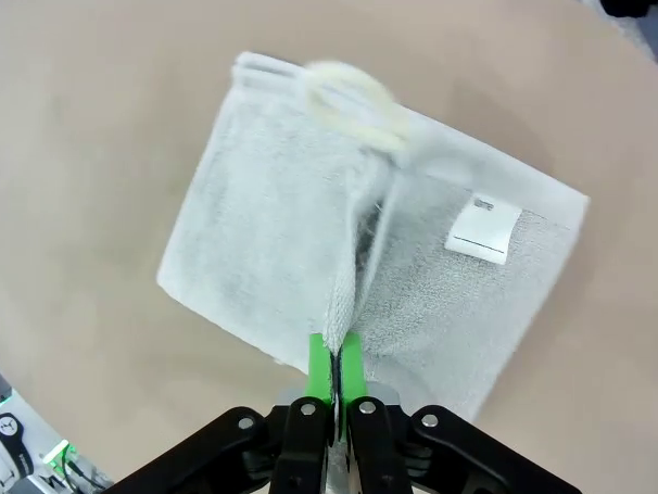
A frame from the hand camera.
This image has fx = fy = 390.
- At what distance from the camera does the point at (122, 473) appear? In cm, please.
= 34.3
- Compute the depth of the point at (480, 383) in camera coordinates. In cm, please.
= 23.1
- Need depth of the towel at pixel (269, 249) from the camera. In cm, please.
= 24.6
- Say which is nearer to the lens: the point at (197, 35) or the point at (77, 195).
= point at (197, 35)
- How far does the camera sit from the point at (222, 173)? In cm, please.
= 24.2
